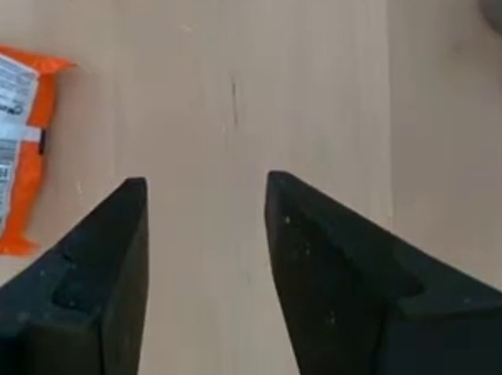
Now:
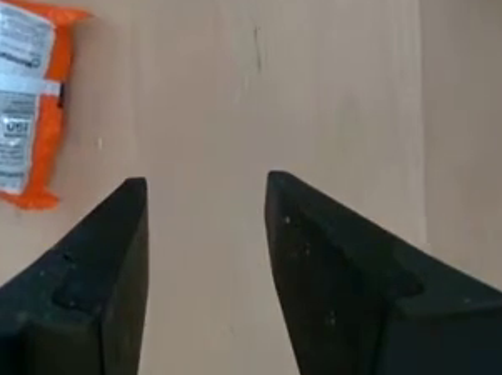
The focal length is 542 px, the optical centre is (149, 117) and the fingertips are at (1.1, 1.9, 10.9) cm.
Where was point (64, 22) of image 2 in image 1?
[47, 71]
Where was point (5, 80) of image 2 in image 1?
out of view
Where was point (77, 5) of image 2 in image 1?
[61, 55]
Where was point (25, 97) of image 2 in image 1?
[6, 143]
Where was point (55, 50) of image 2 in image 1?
[38, 98]
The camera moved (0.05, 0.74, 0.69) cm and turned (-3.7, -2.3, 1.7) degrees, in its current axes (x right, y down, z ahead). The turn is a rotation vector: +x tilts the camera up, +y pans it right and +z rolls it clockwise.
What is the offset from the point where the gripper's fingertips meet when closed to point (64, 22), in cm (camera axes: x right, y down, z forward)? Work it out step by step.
Same point in image 1: (47, 71)
Lens distortion: small
Corrected for the turn = (47, 71) rotated by (3.7, 2.3, -1.7) degrees = (67, 39)
Disparity in y = 39 - 22 = 17 px
Pixels from centre = 39 - 117 = -78 px
Depth = (focal length * move down - pixels from centre * move ahead) / disparity = (542 * 0.74 - (-78) * 0.69) / 17 = (401.08 - (-53.82)) / 17 = 454.9 / 17 = 26.8 cm
Right of the camera = (x - centre x) * depth / focal length = (64 - 149) * 26.8 / 542 = -4.2 cm
Down from the camera = (y - centre y) * depth / focal length = (22 - 117) * 26.8 / 542 = -4.7 cm
From the fingertips = (right, down, depth) - fingertips = (-4.2, -4.7, 26.8) - (1.1, 1.9, 10.9) = (-5.3, -6.6, 15.9) cm
Is that point where the fingertips would close? no
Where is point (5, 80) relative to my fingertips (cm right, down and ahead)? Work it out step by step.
Same point in image 1: out of view, so can't triangulate
Depth ≈ 27.2 cm
Right of the camera = (x - centre x) * depth / focal length = (5 - 149) * 27.2 / 542 = -7.2 cm
Down from the camera = (y - centre y) * depth / focal length = (80 - 117) * 27.2 / 542 = -1.9 cm
From the fingertips = (right, down, depth) - fingertips = (-7.2, -1.9, 27.2) - (1.1, 1.9, 10.9) = (-8.3, -3.8, 16.3) cm
Is that point where the fingertips would close? no
